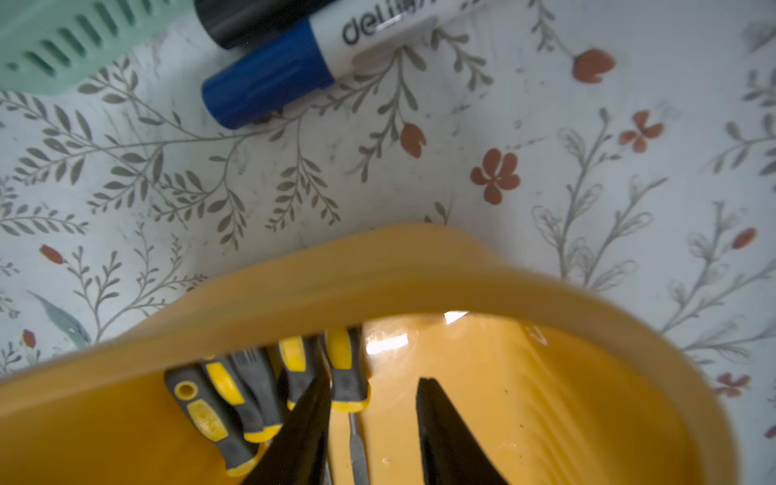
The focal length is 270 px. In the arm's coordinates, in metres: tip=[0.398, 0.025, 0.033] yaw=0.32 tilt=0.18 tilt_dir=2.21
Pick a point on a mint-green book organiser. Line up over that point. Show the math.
Mint-green book organiser: at (60, 37)
Where the gripper would land: (381, 345)
Gap right in the image ~ -0.089 m
Gap up in the image ~ 0.103 m
Image right, in the arm's axes = (cos(yaw), sin(yaw)) = (cos(0.32), sin(0.32)) = (0.949, 0.315)
Image up, in the arm's axes = (-sin(yaw), cos(yaw)) = (-0.315, 0.949)
Move = gap right * image right + gap up * image up = -0.089 * (0.949, 0.315) + 0.103 * (-0.315, 0.949) = (-0.117, 0.070) m
Target = tip + move = (0.398, 0.025) + (-0.117, 0.070) = (0.281, 0.095) m
Distance to move = sqrt((-0.117)**2 + 0.070**2) = 0.136 m
Already lined up (within 0.02 m)? 0.136 >= 0.02, so no
